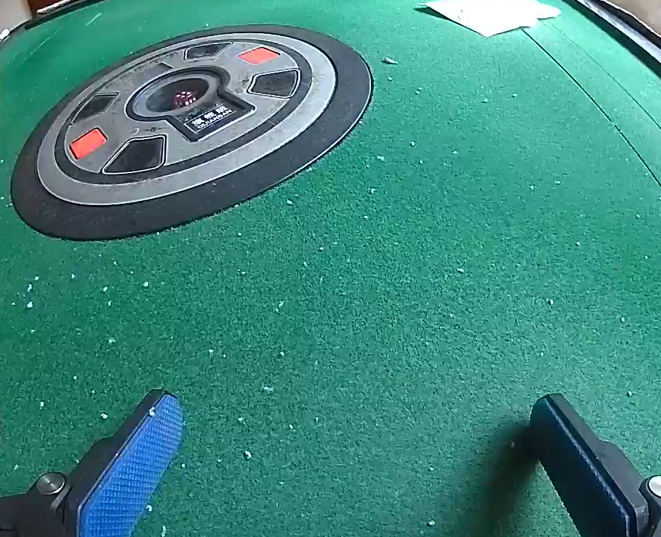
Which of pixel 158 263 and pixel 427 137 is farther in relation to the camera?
pixel 427 137

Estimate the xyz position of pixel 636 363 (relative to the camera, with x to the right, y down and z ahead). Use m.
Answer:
(0.108, 0.033, 0.117)

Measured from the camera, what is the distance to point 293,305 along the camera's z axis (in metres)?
0.14

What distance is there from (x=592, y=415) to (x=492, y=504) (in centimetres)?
4.5

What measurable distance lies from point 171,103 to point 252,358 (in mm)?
185

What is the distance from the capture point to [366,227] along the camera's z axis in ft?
0.54

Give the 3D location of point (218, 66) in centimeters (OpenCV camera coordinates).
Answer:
(-8.0, -14.2, 26.3)

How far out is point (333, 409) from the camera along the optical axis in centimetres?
11.7

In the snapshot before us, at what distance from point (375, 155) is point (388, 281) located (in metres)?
0.07

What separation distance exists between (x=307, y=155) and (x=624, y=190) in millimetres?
160

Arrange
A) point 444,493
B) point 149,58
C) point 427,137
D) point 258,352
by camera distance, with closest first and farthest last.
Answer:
point 444,493 < point 258,352 < point 427,137 < point 149,58

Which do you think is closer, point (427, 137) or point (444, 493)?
point (444, 493)

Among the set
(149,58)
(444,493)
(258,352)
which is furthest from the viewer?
(149,58)

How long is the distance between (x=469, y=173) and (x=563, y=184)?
47 mm

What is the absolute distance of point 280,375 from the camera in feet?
0.41

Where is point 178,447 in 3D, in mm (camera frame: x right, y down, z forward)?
(-46, 53, 111)

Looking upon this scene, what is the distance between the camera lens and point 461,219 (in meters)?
0.16

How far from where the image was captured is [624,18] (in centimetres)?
33.3

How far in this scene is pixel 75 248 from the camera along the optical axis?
0.550 feet

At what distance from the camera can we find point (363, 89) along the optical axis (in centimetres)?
23.0

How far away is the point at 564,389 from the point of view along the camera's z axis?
0.12 m

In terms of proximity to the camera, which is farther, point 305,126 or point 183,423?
point 305,126

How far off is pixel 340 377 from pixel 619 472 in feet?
0.27
